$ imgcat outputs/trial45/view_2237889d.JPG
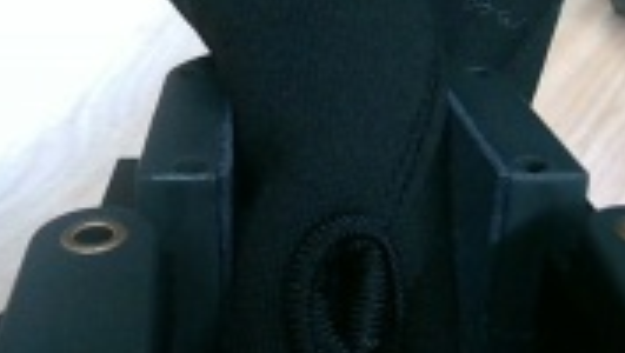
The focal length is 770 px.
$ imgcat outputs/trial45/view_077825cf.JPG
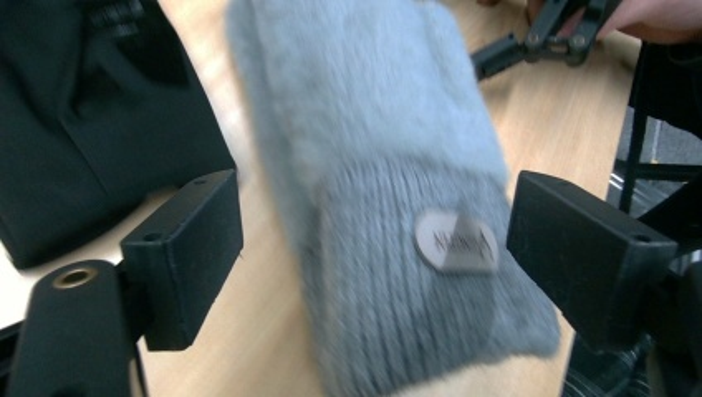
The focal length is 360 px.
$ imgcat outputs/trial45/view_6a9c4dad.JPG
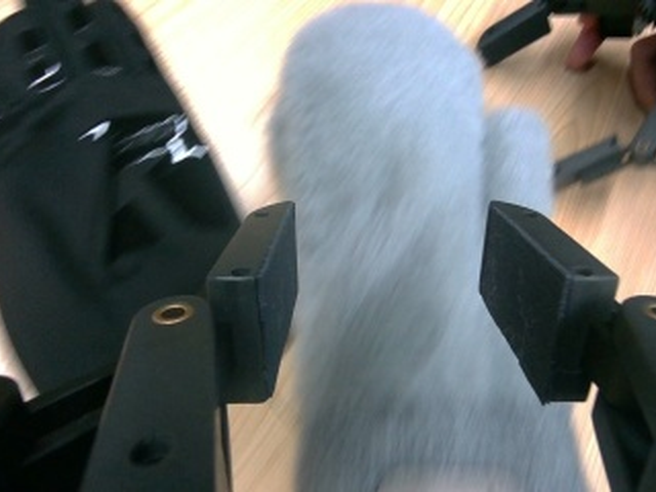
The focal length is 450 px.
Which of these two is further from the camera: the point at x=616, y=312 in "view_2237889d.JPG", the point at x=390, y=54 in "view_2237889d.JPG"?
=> the point at x=390, y=54 in "view_2237889d.JPG"
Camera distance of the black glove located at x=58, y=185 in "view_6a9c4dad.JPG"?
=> 18.6 cm
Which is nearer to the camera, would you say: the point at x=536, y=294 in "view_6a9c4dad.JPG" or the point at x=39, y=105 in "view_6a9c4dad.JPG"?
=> the point at x=536, y=294 in "view_6a9c4dad.JPG"
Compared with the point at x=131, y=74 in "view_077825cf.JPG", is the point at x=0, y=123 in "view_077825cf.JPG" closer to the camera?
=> yes
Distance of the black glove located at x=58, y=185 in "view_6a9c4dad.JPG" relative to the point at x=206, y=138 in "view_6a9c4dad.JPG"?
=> 6.6 cm
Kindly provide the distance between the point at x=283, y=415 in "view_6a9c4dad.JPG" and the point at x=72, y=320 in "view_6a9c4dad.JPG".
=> 8.4 cm
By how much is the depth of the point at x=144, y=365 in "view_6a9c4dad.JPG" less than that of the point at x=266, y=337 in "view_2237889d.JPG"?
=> 2.6 cm
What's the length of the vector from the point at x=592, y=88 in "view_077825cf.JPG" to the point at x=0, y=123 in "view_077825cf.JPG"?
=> 34.7 cm
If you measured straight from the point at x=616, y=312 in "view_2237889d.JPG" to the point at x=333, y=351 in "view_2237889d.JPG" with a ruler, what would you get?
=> 3.1 cm
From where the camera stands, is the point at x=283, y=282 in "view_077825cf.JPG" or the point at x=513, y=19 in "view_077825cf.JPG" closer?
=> the point at x=283, y=282 in "view_077825cf.JPG"
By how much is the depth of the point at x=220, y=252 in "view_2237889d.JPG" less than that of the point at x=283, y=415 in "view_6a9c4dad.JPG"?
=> 8.9 cm
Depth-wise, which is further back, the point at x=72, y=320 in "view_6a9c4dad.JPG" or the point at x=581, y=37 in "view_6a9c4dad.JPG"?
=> the point at x=581, y=37 in "view_6a9c4dad.JPG"
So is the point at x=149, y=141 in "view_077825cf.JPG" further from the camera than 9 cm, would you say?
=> yes
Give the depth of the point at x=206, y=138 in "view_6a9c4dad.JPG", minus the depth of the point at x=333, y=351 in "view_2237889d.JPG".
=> 13.1 cm
